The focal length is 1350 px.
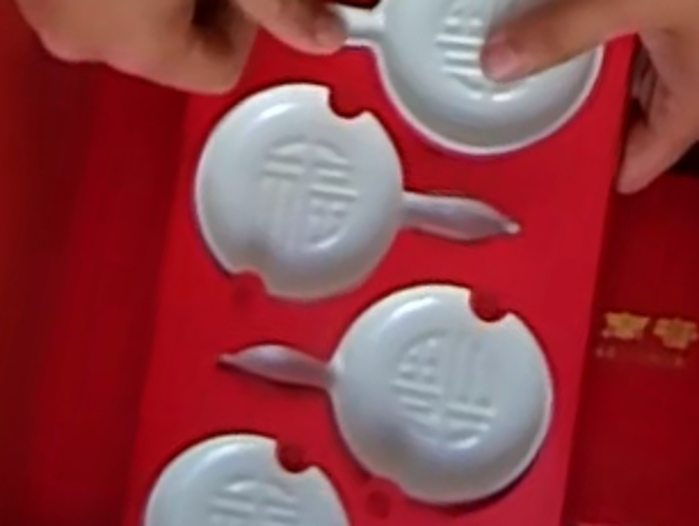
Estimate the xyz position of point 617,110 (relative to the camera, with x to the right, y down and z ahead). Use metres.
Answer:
(0.088, -0.050, 0.437)

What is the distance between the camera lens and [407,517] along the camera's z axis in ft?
1.462

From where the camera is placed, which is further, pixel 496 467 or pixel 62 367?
pixel 62 367

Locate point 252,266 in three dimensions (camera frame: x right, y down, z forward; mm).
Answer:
(-34, 1, 472)

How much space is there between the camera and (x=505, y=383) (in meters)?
0.449

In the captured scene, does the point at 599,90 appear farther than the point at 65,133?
No

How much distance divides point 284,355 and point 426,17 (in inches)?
4.86

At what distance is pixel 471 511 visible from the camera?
0.444 m

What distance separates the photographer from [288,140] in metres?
0.468

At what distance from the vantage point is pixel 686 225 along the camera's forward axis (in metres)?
0.484

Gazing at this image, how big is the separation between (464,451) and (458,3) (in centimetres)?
15.1

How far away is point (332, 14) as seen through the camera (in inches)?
17.73

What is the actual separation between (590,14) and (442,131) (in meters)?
0.067

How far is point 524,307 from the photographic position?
17.21 inches

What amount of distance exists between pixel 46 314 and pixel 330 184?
4.82 inches

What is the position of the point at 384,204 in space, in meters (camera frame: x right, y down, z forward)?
(0.012, -0.020, 0.460)

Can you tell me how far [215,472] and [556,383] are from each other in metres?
0.123

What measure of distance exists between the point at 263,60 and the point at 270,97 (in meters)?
0.013

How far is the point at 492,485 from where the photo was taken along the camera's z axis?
1.466ft

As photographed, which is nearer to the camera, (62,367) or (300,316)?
(300,316)

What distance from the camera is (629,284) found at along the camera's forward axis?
488mm
